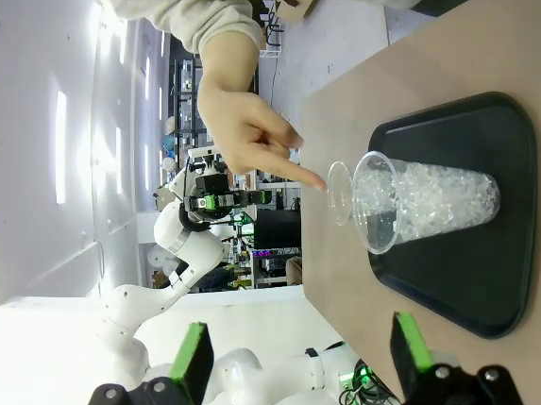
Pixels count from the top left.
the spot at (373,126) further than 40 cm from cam Yep
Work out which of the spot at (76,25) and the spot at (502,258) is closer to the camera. The spot at (502,258)
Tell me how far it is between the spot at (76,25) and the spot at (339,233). About 381 cm
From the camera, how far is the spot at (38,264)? About 268 cm
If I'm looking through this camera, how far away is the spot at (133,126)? About 486 cm
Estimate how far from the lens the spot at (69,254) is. About 323 cm
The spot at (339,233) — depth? About 86 cm
